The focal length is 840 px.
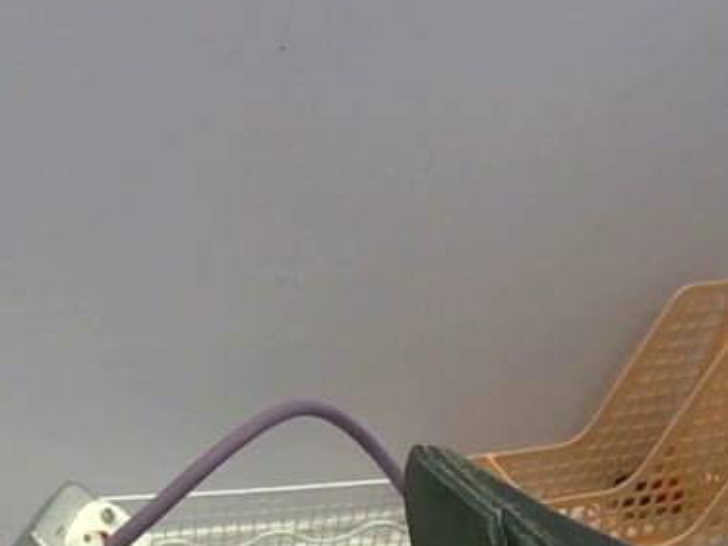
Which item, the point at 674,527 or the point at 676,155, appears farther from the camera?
the point at 674,527

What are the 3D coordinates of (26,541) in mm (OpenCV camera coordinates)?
(-121, 96, 279)

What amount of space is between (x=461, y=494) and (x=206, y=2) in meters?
0.579

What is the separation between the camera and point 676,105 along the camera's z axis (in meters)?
0.834

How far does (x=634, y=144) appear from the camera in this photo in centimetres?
83.6

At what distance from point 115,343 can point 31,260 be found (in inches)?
4.28

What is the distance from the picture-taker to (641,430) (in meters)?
0.968

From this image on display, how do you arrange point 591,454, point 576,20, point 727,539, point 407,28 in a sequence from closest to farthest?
point 407,28
point 576,20
point 727,539
point 591,454

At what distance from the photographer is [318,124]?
2.335ft

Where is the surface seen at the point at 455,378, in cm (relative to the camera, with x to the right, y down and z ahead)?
(9.0, 10.9, 88.4)

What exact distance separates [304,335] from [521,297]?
0.222m

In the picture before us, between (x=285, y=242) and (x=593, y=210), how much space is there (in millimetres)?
302

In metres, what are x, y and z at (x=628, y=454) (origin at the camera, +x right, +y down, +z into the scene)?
(0.284, 0.201, 0.972)

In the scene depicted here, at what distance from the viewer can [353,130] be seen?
726mm

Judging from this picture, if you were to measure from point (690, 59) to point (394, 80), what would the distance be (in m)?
0.277

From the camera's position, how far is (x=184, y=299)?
736 millimetres

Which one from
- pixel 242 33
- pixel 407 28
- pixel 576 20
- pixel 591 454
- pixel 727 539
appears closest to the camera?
pixel 242 33

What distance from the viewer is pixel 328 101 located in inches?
27.85

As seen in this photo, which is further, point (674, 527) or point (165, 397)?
point (674, 527)

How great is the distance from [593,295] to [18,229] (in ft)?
1.854

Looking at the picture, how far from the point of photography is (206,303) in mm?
744

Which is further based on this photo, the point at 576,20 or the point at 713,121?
the point at 713,121

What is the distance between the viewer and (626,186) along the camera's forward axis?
85.6 centimetres
